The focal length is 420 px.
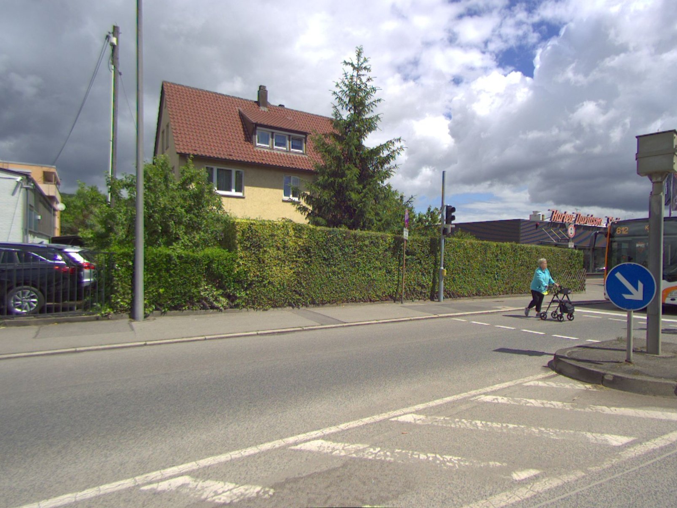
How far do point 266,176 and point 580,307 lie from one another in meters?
17.6

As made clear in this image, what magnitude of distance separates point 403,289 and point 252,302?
503cm

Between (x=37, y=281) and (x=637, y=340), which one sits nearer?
(x=637, y=340)

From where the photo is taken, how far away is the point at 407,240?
43.7ft

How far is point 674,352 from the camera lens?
19.0ft

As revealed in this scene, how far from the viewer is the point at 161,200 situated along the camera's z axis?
902 cm

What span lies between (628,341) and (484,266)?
9163 millimetres

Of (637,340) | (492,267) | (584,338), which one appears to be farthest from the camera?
(492,267)

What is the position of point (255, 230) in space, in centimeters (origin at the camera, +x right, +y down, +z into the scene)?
(-207, -55, 1048)

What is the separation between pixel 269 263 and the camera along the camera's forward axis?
10.8 meters

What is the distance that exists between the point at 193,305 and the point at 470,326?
6.34 meters

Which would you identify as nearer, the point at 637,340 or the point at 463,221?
the point at 637,340

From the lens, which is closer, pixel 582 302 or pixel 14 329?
pixel 14 329

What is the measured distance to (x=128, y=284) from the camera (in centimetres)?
914

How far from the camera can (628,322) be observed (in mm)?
9526

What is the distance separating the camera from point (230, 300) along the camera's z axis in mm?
10412

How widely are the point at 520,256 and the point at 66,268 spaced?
1524 centimetres

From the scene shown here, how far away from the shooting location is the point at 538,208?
3990cm

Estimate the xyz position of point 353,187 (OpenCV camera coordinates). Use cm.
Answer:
(57, -248, 1612)

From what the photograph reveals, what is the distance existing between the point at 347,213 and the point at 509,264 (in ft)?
22.1

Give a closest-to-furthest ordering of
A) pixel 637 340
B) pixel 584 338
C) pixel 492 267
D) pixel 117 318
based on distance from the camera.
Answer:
pixel 637 340, pixel 584 338, pixel 117 318, pixel 492 267

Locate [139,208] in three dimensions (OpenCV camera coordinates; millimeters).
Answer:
(-4554, -1005, 9738)

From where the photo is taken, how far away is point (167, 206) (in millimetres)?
10396
